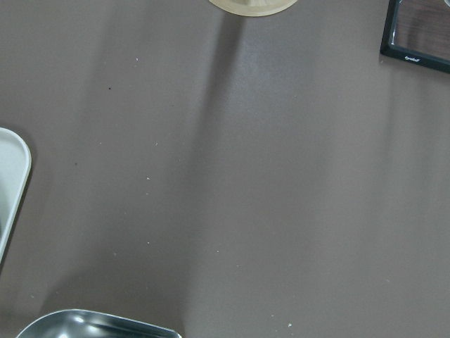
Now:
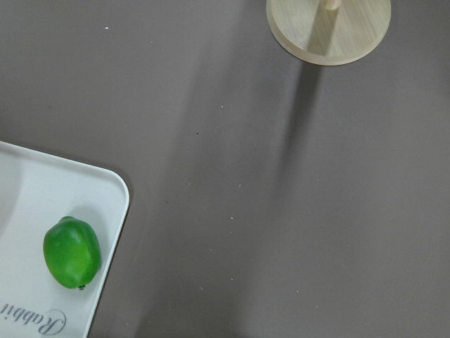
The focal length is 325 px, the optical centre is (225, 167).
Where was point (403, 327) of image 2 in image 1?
[324, 281]
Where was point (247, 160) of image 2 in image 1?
[164, 116]
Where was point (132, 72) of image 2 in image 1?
[34, 21]
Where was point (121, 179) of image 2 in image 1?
[21, 138]
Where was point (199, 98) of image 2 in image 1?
[111, 49]
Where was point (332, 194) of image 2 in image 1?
[255, 150]
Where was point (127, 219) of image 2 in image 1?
[30, 183]
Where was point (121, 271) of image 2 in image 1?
[24, 240]
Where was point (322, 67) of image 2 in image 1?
[244, 18]
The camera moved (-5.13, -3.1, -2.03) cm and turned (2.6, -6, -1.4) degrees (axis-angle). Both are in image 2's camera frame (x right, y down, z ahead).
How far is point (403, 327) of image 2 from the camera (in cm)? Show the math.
In image 1: (324, 281)
Lens distortion: small
With the camera's turn undone = (324, 281) rotated by (-2.6, 6, 1.4) degrees = (362, 306)
Shift in x = 362 - 403 = -41 px
Pixels from centre = 362 - 225 = 137 px
Depth = (focal length * move right - pixels from centre * move ahead) / shift = (325 * (-5.13) - 137 * (-2.03)) / (-41) = (-1667.25 - (-278.11)) / (-41) = -1389.14 / (-41) = 33.9 cm
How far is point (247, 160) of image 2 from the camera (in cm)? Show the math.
In image 1: (164, 116)
Lens distortion: small
With the camera's turn undone = (164, 116) rotated by (-2.6, 6, 1.4) degrees = (200, 131)
Shift in x = 200 - 247 = -47 px
Pixels from centre = 200 - 225 = -25 px
Depth = (focal length * move right - pixels from centre * move ahead) / shift = (325 * (-5.13) - (-25) * (-2.03)) / (-47) = (-1667.25 - 50.75) / (-47) = -1718 / (-47) = 36.6 cm
